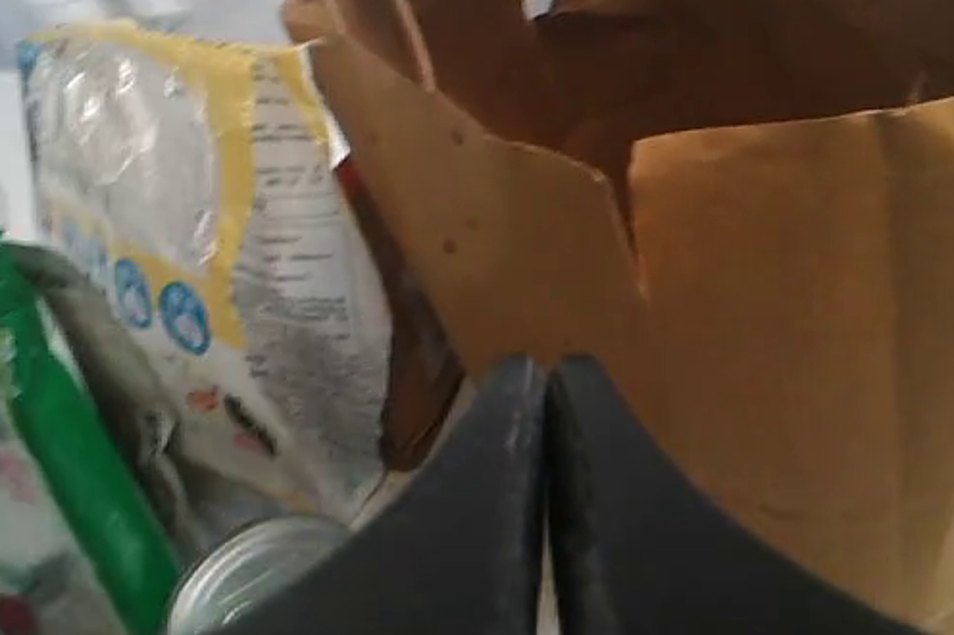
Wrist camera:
(1) How much do the fingers need to go left or right to get in line with the brown paper bag at (822,293)?
Solution: right by 8cm
(2) If we only count the gripper's forward direction, how far is the brown paper bag at (822,293) from the fingertips?
Solution: 13cm
